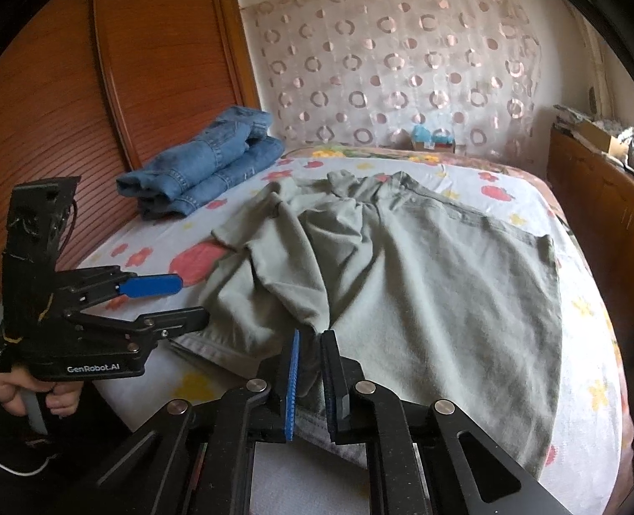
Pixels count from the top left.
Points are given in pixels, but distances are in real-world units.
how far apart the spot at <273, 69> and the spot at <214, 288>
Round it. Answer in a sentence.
It comes to 230 centimetres.
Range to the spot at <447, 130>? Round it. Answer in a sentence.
That's 162 centimetres.
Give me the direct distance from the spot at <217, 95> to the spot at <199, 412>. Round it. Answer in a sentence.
They're about 134 centimetres apart.
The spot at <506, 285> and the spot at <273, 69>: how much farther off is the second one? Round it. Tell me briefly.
Around 161 centimetres, I think.
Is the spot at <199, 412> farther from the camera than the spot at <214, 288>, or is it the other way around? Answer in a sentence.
The spot at <214, 288> sits farther back.
